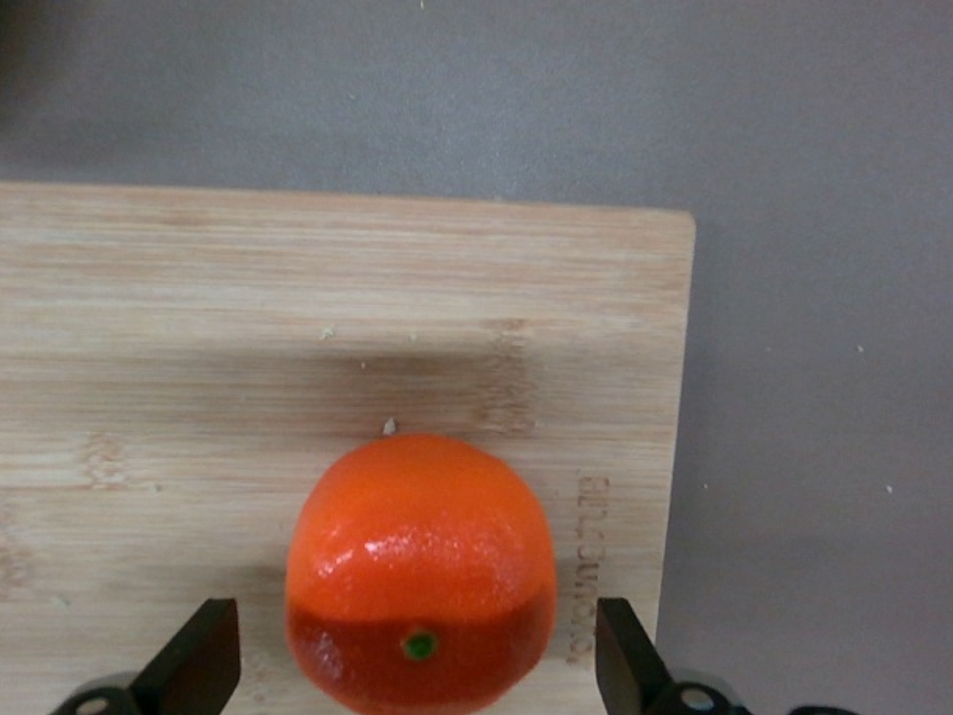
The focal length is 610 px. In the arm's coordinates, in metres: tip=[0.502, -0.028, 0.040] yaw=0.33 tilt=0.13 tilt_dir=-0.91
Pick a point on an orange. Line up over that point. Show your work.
Orange: at (423, 548)
Where the gripper would land: (419, 611)
Gap right in the picture ~ 0.002 m
Gap up in the picture ~ 0.029 m
Picture right, in the arm's axes = (cos(yaw), sin(yaw)) = (cos(0.33), sin(0.33)) = (0.946, 0.324)
Picture up, in the arm's axes = (-sin(yaw), cos(yaw)) = (-0.324, 0.946)
Move = gap right * picture right + gap up * picture up = 0.002 * (0.946, 0.324) + 0.029 * (-0.324, 0.946) = (-0.008, 0.028) m
Goal = tip + move = (0.502, -0.028) + (-0.008, 0.028) = (0.494, 0.000) m
Distance to move = sqrt((-0.008)**2 + 0.028**2) = 0.029 m
Already lined up (within 0.02 m)? 0.029 >= 0.02, so no
